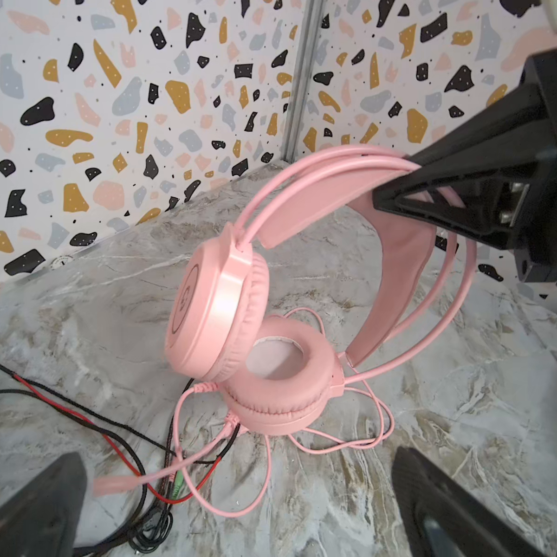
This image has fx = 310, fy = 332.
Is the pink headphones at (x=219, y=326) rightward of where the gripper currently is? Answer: no
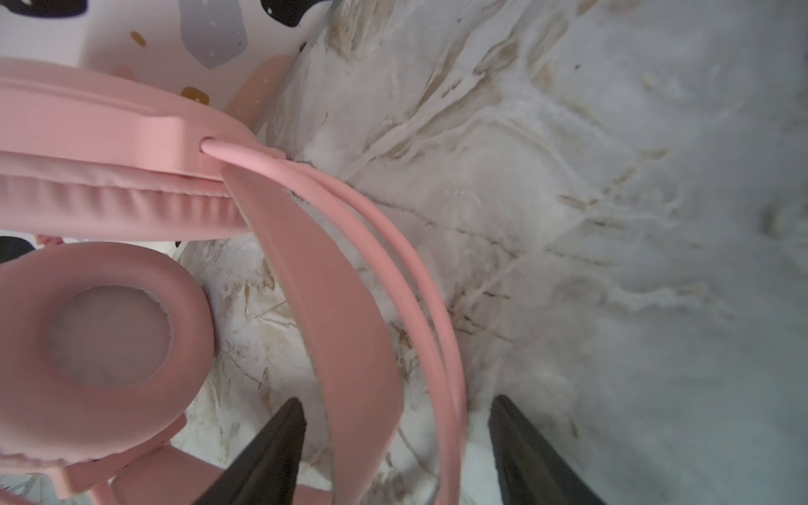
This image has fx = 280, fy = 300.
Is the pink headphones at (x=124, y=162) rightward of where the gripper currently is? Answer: no
